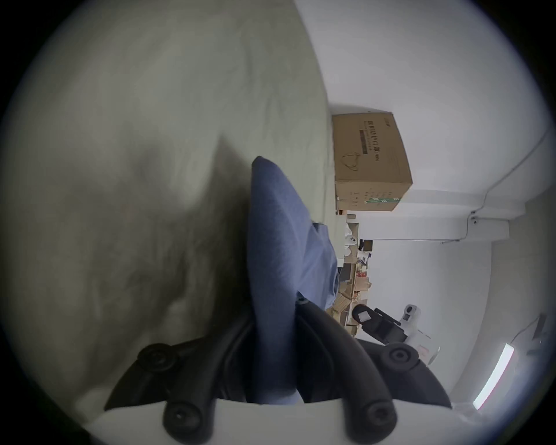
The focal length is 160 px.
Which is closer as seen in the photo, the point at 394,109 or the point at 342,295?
the point at 394,109

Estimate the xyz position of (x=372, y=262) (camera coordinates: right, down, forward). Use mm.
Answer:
(1779, 730, 2727)

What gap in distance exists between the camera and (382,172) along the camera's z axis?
2.698 ft

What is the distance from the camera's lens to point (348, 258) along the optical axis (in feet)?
6.101

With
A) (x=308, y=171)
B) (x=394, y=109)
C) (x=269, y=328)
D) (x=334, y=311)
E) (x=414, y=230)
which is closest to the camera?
(x=269, y=328)

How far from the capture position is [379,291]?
2.552 m

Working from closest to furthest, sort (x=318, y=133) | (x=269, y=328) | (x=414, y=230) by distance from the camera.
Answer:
(x=269, y=328) < (x=318, y=133) < (x=414, y=230)

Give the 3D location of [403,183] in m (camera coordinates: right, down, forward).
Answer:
(0.730, -0.230, 0.765)

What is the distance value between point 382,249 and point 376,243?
0.167m

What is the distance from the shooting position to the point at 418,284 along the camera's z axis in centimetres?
228.6

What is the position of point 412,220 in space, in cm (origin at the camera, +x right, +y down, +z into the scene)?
(263.0, -6.3, 254.8)

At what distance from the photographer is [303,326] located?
0.237 feet

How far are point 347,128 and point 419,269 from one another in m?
3.059

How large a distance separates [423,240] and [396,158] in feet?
9.063

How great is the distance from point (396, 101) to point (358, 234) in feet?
5.035

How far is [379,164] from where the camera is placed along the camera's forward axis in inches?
32.99

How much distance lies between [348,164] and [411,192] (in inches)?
75.83

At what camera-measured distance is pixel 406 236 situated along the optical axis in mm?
2546

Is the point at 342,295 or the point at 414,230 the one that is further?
the point at 414,230

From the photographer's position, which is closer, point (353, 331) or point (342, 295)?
point (342, 295)

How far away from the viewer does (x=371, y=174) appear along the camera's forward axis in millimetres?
848

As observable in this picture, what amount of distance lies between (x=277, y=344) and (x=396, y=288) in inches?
136.53

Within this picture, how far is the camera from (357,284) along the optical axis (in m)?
2.402
